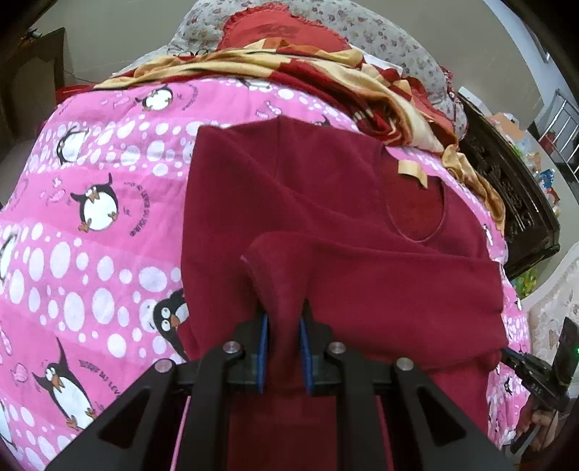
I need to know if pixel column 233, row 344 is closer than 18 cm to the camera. yep
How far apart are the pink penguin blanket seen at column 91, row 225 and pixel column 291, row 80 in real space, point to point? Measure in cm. around 26.6 cm
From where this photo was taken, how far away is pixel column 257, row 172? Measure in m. around 0.141 m
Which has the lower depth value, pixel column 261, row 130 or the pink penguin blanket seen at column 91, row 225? the pink penguin blanket seen at column 91, row 225
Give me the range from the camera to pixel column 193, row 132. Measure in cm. around 16.8 cm
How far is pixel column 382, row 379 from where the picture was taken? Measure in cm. around 6.2 cm
